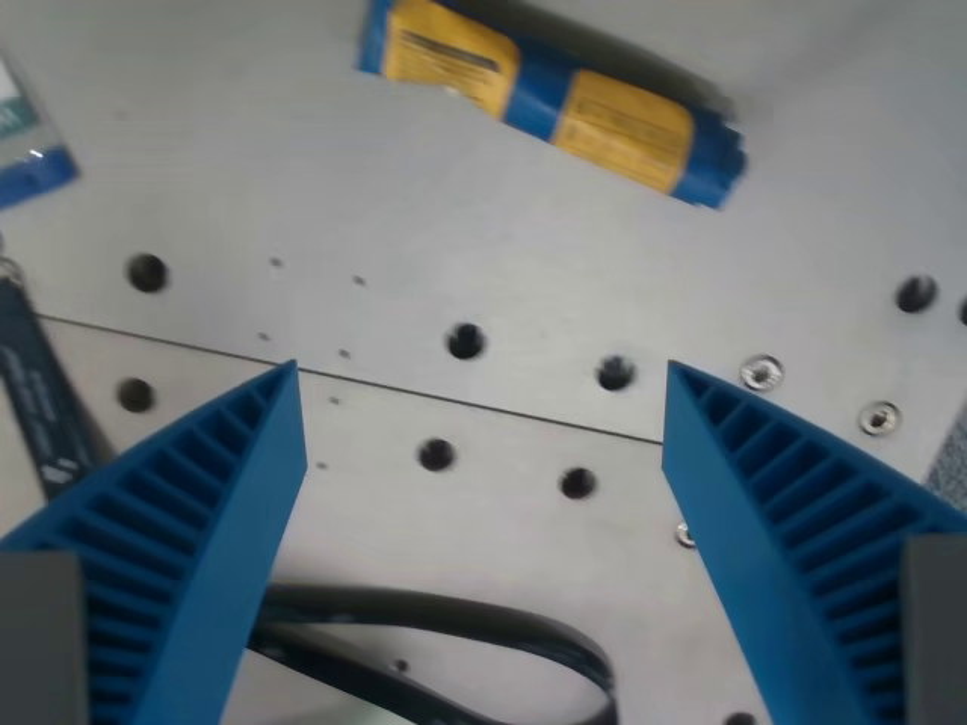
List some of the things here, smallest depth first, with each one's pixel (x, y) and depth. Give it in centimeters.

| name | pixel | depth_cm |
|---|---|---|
| blue and yellow tube | [682, 151] | 34.5 |
| silver metal washer | [760, 373] | 42.2 |
| black strap | [46, 408] | 42.5 |
| silver metal washer | [883, 417] | 43.3 |
| black strap | [278, 635] | 48.0 |

